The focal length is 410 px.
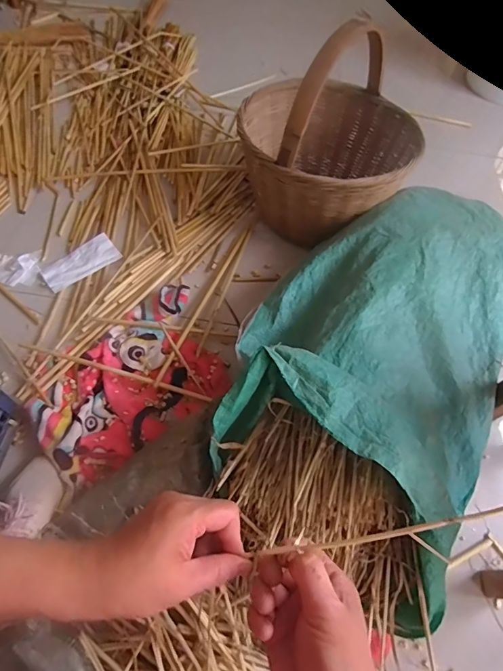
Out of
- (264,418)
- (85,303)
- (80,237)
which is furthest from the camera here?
(80,237)

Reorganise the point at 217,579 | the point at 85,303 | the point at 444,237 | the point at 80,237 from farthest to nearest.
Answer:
the point at 80,237 → the point at 85,303 → the point at 444,237 → the point at 217,579

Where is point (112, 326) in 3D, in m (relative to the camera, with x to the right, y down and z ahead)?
(-0.299, -0.020, 0.871)

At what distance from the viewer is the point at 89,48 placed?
4.881 feet

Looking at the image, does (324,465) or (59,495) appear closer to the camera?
(324,465)

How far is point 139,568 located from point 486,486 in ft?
2.656

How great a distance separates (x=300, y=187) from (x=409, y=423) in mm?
534

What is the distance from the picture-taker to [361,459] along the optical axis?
55.5 centimetres

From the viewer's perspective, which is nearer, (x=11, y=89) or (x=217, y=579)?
(x=217, y=579)

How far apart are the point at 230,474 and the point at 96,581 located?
346 millimetres

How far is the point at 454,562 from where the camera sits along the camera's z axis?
0.724 meters

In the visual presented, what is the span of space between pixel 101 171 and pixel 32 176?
0.182 meters

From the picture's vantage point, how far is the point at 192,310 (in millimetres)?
932

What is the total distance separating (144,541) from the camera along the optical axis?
0.277m

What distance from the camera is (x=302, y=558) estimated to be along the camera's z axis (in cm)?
28.0

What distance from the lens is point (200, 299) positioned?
0.934 m

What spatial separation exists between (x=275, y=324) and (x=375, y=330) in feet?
0.585

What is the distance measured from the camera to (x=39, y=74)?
4.404ft

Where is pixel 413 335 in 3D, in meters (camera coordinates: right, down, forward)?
(0.279, 0.001, 0.697)

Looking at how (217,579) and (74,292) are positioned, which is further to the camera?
(74,292)

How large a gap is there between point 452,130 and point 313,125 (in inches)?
25.48

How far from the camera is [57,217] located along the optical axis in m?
1.048

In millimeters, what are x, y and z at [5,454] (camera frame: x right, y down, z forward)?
(-443, 214, 731)
